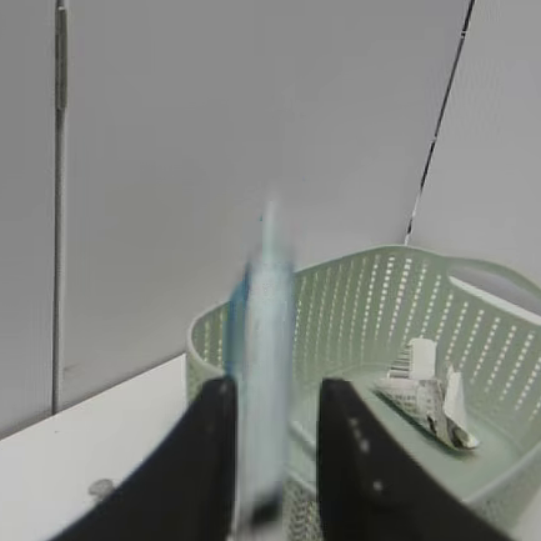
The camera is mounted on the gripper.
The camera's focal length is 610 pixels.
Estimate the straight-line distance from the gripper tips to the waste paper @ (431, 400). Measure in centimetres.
29.0
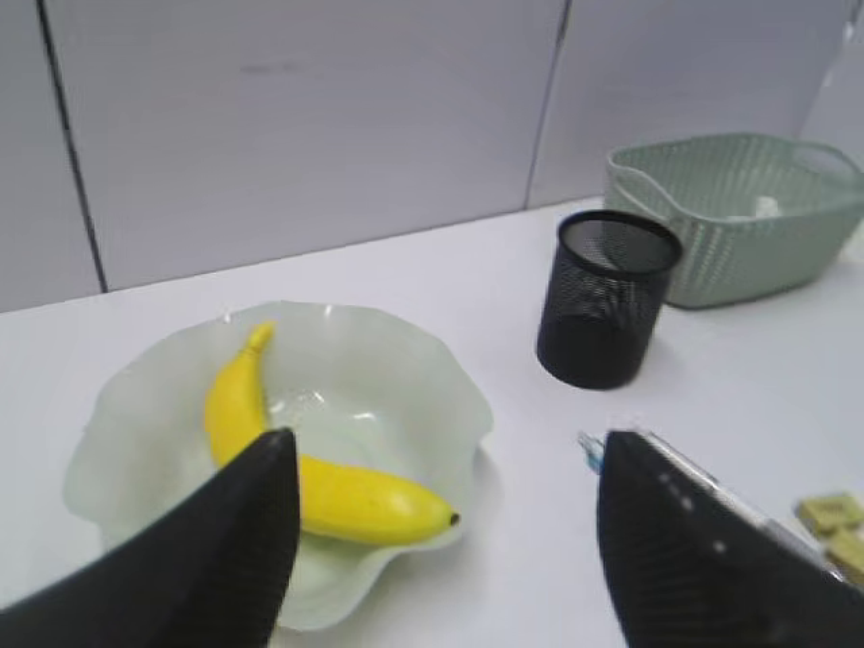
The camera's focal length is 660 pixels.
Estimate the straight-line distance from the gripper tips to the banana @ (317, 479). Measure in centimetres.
22.8
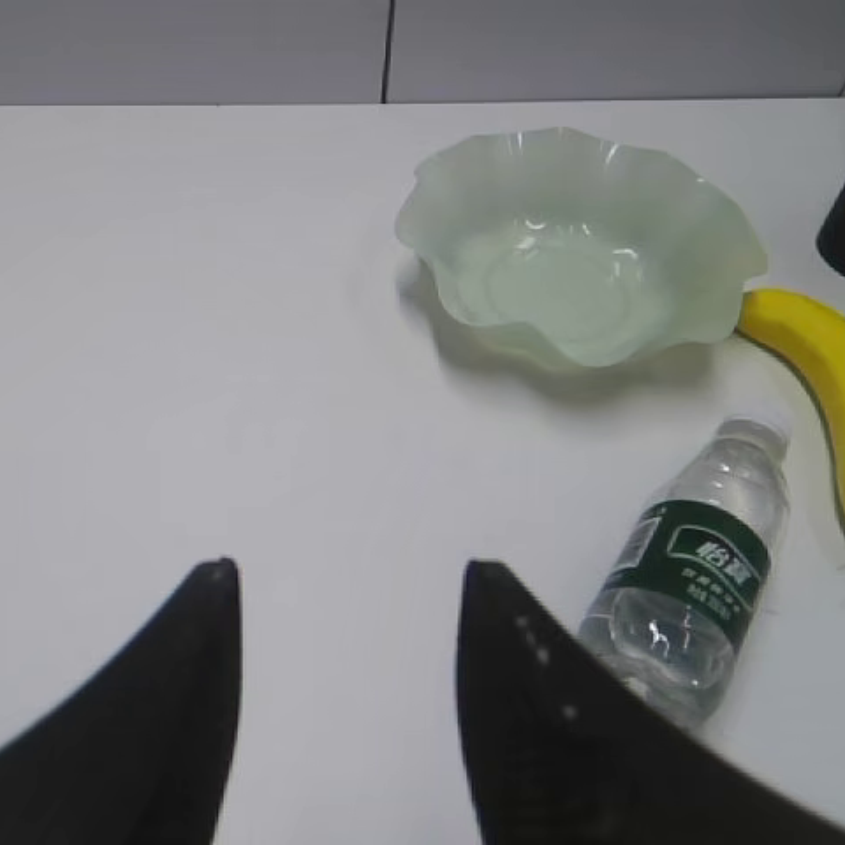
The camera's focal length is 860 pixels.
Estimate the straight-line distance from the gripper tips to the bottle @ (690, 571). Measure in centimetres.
26.4
